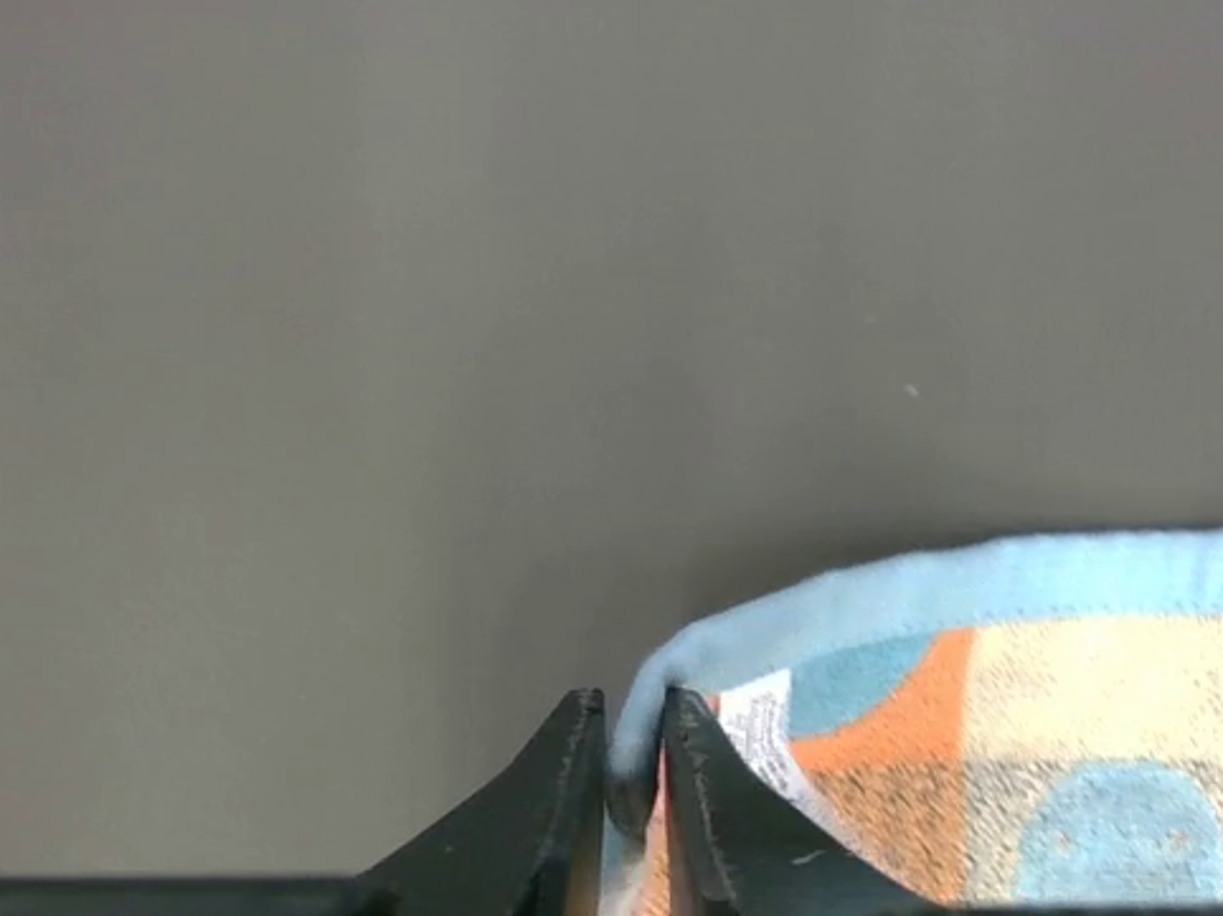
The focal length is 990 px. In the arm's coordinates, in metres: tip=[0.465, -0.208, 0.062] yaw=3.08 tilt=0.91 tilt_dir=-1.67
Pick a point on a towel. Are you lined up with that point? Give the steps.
Towel: at (1069, 742)
Spot straight below the gripper: (622, 697)
Offset right in the picture ≈ 0.071 m
Offset up in the picture ≈ -0.006 m
Picture right, in the arm's axes = (cos(yaw), sin(yaw)) = (cos(3.08), sin(3.08)) = (-0.998, 0.062)
Picture up, in the arm's axes = (-sin(yaw), cos(yaw)) = (-0.062, -0.998)
Move = offset right × picture right + offset up × picture up = 0.071 × (-0.998, 0.062) + (-0.006) × (-0.062, -0.998) = (-0.070, 0.010) m
New position = tip + move = (0.465, -0.208) + (-0.070, 0.010) = (0.395, -0.198) m
Length of the move = √((-0.070)² + 0.010²) = 0.071 m
Lined up (within 0.02 m)? 0.071 ≥ 0.02, so no
